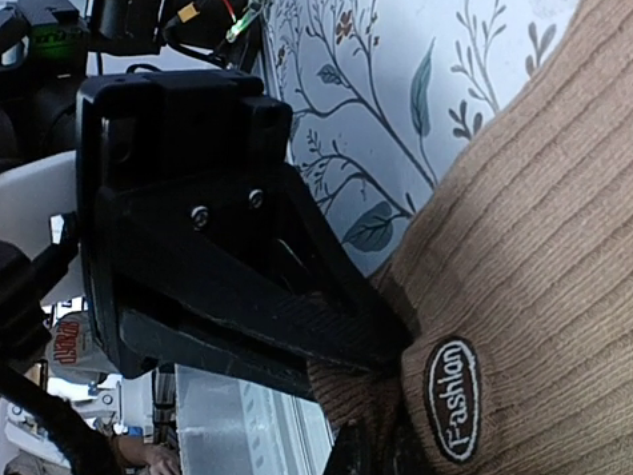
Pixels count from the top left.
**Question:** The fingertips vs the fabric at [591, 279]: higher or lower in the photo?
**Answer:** In the photo, the fingertips appear lower than the fabric at [591, 279].

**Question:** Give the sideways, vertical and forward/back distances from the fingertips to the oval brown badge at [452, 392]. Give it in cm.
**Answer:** 1.5 cm to the right, 1.6 cm up and 0.0 cm back to reach the oval brown badge at [452, 392].

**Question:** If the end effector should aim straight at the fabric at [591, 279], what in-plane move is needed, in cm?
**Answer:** Approximately 3.4 cm to the right and 4.7 cm up.

